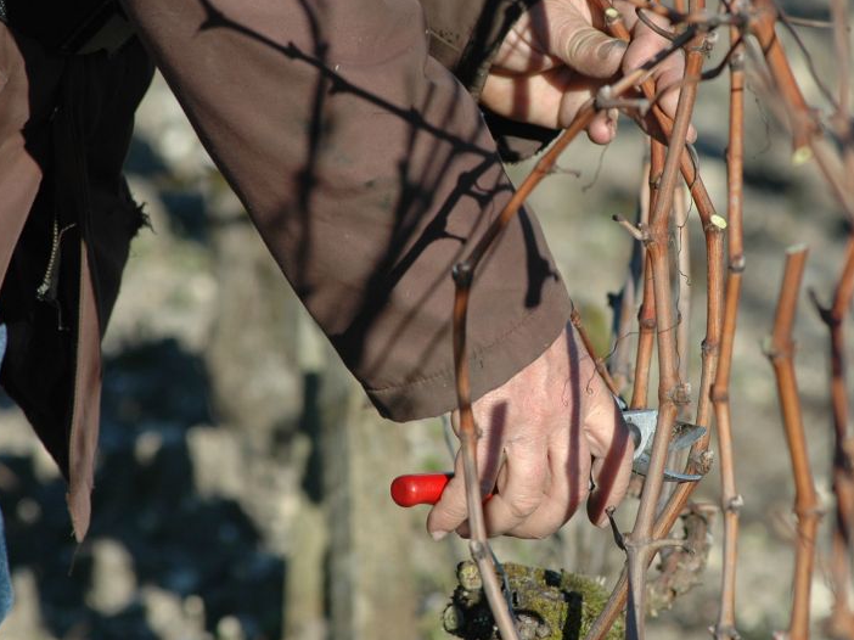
- the pruning shears at [642, 459] z-depth: 1103 millimetres
